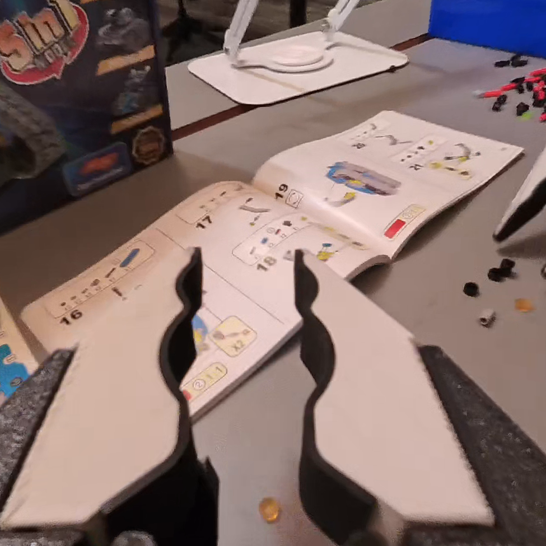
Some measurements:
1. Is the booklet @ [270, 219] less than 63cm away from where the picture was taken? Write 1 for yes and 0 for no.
1
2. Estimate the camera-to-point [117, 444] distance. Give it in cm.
7.1cm
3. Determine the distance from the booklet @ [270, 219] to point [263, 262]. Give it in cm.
3.8cm
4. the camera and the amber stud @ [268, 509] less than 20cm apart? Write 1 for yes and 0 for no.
1
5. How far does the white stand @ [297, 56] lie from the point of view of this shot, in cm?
54.1cm
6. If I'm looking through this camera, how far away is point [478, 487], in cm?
6.7cm
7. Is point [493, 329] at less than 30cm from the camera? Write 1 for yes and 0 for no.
1
